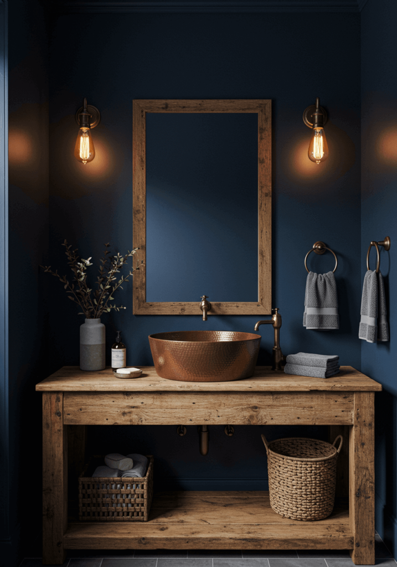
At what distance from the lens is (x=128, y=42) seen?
7.67ft

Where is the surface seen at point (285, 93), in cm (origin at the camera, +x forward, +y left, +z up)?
(235, -45, 98)

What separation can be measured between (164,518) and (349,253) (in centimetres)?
155

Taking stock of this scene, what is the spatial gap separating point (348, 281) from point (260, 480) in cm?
112

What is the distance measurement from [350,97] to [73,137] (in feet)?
4.73

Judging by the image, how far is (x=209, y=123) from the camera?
2.33 metres

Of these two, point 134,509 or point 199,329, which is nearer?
point 134,509

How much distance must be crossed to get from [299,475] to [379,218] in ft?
3.98

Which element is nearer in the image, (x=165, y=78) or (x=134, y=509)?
(x=134, y=509)

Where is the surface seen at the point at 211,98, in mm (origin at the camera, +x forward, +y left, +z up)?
(2340, -65, 952)

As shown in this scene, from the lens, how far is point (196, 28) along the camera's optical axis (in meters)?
2.34

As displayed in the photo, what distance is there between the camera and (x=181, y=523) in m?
1.97

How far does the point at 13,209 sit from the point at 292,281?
1368mm

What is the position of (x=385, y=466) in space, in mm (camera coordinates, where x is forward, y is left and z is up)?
(2062, -846, -829)

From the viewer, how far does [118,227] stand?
92.7 inches

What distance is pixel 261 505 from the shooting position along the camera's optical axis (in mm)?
2141

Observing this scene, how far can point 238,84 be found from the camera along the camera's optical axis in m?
2.34

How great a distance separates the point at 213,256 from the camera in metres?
2.34

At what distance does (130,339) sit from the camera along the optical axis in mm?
2354

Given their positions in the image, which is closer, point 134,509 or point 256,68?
point 134,509

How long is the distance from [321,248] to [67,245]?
1305 millimetres
